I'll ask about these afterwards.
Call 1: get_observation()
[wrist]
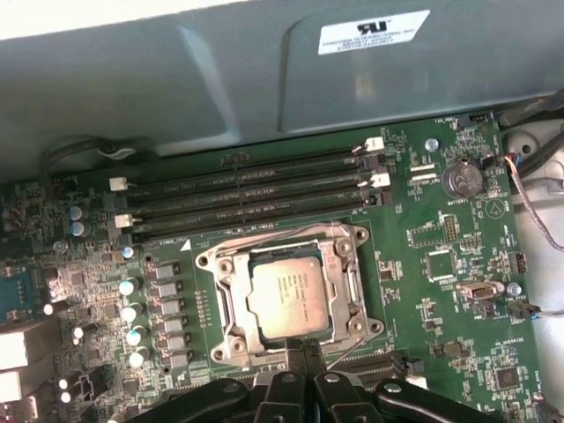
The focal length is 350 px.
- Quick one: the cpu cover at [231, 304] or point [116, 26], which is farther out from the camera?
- The cpu cover at [231, 304]
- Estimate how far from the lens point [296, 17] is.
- About 8.8 centimetres
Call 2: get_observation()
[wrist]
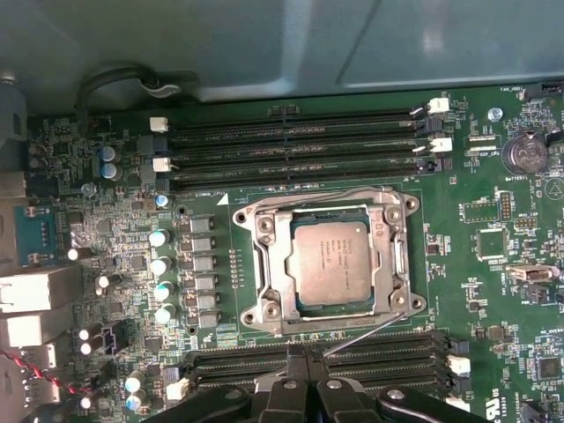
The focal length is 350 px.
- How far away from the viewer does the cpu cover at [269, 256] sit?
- About 18.7 centimetres
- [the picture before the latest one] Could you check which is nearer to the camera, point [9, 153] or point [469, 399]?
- Point [9, 153]
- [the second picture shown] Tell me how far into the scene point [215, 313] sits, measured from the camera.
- About 18.7 centimetres
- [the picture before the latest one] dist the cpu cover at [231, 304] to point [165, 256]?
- About 4.8 centimetres
